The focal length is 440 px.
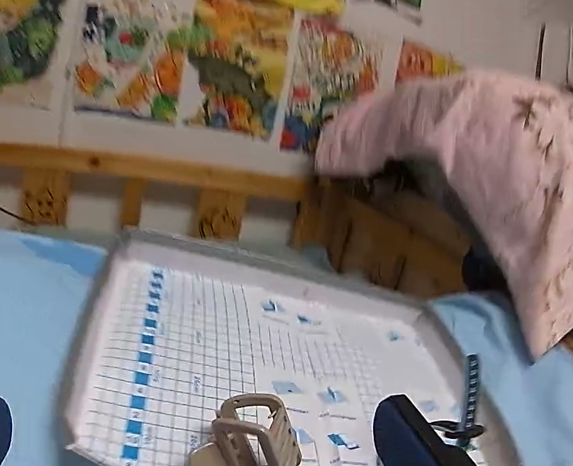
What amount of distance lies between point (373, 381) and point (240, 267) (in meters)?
0.169

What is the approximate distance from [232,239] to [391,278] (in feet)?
1.421

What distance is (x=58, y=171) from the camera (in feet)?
3.121

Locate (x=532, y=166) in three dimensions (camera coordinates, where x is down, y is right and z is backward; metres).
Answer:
(-0.098, 0.349, -0.540)

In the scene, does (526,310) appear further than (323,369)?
Yes

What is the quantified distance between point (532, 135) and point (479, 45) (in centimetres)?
90.3

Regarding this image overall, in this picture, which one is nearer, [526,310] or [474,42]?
[526,310]

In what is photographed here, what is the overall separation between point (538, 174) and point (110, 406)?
22.77 inches

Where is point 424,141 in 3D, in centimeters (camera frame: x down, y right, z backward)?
(-15.0, 22.9, -68.3)

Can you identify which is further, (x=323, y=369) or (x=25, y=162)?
(x=25, y=162)

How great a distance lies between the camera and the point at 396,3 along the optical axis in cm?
113.7

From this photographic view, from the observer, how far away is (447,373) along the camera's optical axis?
16.56 inches

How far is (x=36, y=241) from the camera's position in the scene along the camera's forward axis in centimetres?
36.3

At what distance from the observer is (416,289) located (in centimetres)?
86.3

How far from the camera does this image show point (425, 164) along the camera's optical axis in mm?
736

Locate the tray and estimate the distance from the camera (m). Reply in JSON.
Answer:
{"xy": [86, 347], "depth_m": 0.266}

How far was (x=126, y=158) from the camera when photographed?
1.006 meters

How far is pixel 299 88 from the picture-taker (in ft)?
3.713

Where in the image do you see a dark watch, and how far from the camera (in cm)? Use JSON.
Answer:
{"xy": [469, 405], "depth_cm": 25.2}
